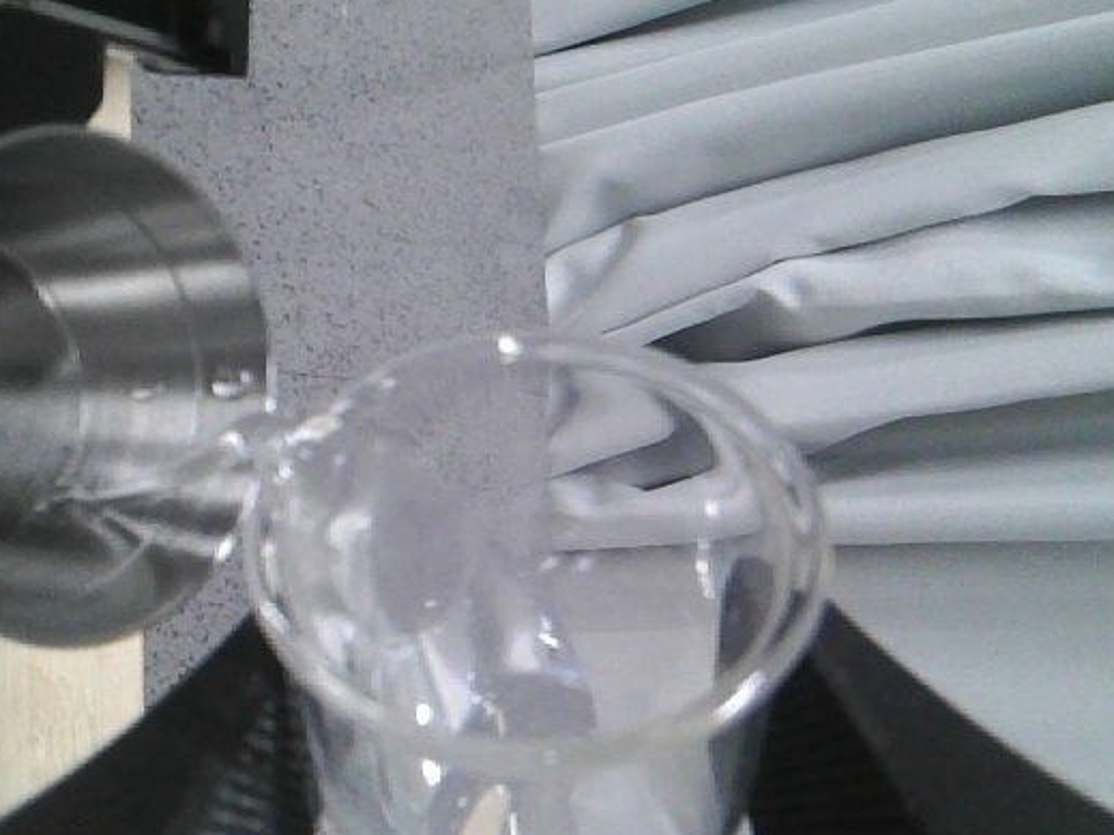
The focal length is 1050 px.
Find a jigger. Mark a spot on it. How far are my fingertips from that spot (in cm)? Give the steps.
Where the fingertips would meet: at (548, 642), depth ≈ 11.7 cm
Jigger: at (59, 331), depth ≈ 11.6 cm
Ahead = object depth - fingertip depth = 11.6 - 11.7 = -0.1 cm
Right of the fingertips ≈ -5.4 cm
Down from the fingertips ≈ -3.5 cm
Distance = √(ahead² + right² + down²) = √((-0.1)² + (-5.4)² + (-3.5)²) = 6.4 cm
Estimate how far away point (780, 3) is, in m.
0.58
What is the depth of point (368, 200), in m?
0.44
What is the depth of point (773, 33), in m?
0.56
